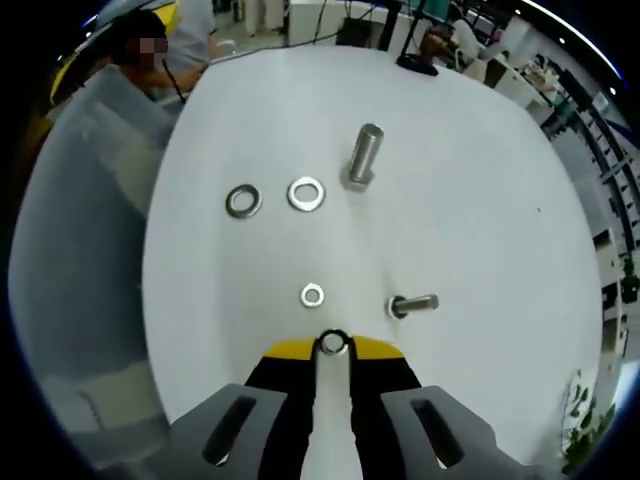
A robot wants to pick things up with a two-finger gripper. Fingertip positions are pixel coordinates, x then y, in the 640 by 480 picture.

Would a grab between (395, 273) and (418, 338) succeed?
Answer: Yes

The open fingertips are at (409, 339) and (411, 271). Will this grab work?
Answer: Yes

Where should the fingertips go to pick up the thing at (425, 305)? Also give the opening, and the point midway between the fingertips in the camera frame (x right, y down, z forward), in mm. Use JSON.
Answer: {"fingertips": [[401, 274], [419, 335]], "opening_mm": 46, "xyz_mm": [59, 42, 136]}

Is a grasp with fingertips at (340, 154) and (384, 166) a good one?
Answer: Yes

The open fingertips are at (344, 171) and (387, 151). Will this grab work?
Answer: Yes

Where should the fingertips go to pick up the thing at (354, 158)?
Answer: [[337, 152], [388, 161]]

